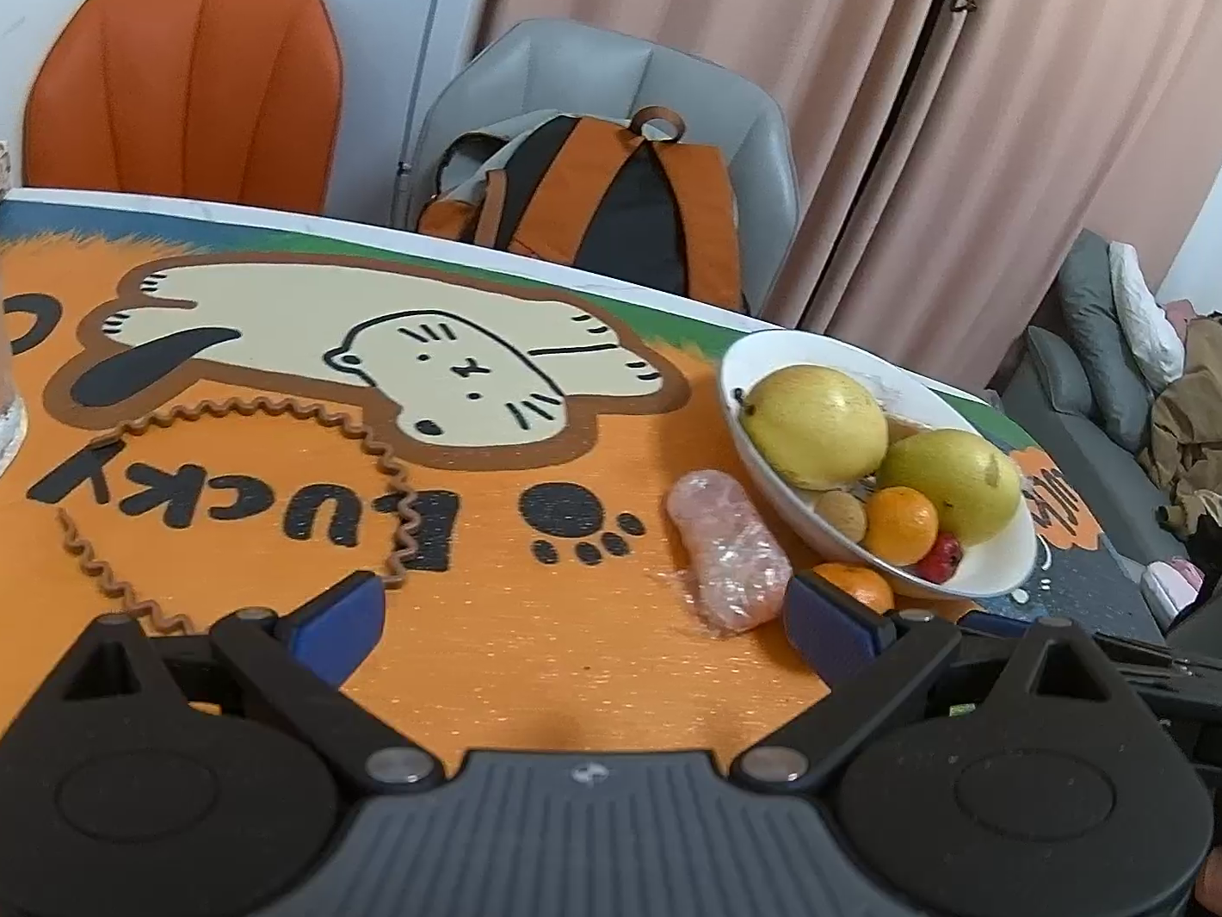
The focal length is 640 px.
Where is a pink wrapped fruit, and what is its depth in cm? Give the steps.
Pixel: (728, 549)
Edges: (689, 561), (773, 535)
Span in the image = sqrt((773 - 689)**2 + (561 - 535)**2) = 88 px
Actual span ~ 3.6 cm
Depth = focal length * actual span / span in the image = 640 * 3.6 / 88 = 26.2 cm
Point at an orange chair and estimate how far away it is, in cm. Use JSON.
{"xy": [190, 84], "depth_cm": 68.9}
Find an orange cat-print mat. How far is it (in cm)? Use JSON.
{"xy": [509, 653], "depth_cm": 20.6}
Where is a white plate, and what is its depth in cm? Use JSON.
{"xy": [999, 584], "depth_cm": 25.6}
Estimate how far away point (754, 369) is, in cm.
34.3
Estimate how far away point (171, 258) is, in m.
0.328
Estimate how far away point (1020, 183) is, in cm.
141.1
